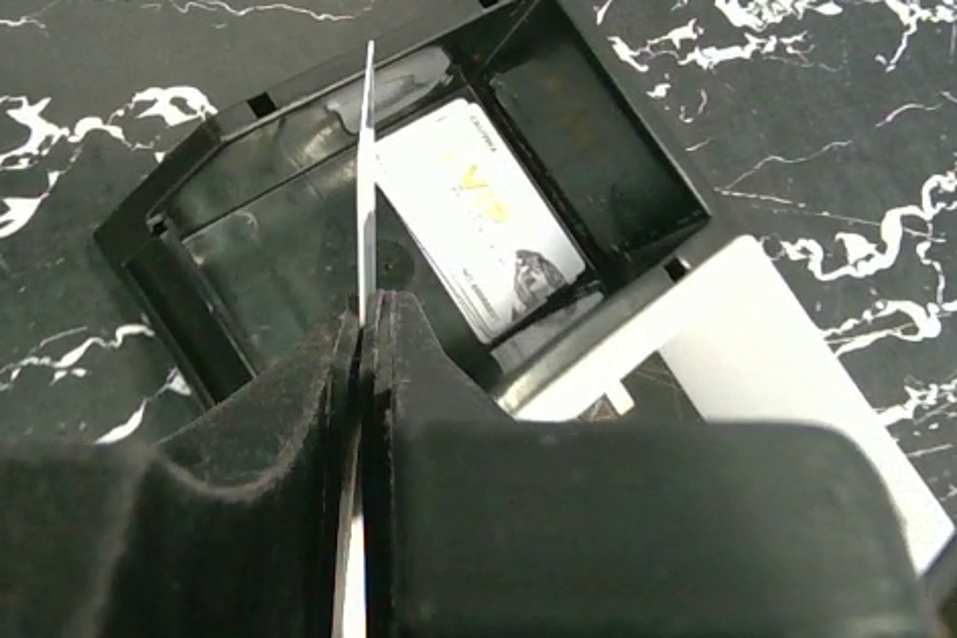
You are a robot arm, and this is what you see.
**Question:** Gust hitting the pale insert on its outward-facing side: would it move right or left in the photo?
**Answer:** Left.

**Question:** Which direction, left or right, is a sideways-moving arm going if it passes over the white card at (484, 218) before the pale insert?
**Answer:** Right.

